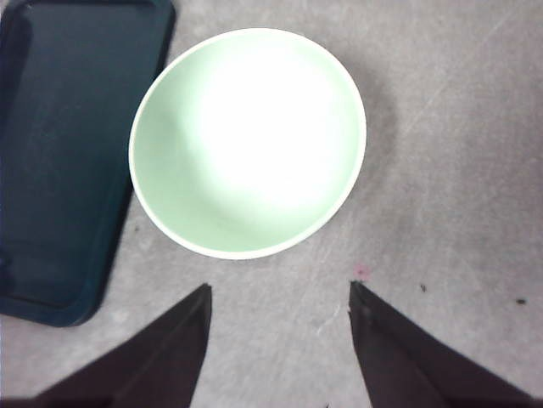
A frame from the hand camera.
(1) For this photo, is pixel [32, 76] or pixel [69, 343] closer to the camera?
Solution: pixel [69, 343]
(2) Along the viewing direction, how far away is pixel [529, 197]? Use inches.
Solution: 9.1
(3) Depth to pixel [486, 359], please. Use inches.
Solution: 8.5
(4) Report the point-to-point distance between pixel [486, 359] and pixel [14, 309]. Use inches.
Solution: 12.0
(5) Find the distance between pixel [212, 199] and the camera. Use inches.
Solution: 10.6
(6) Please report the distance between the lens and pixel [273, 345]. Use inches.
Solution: 9.4
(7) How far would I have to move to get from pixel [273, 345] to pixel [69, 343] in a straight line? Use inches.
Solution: 5.6
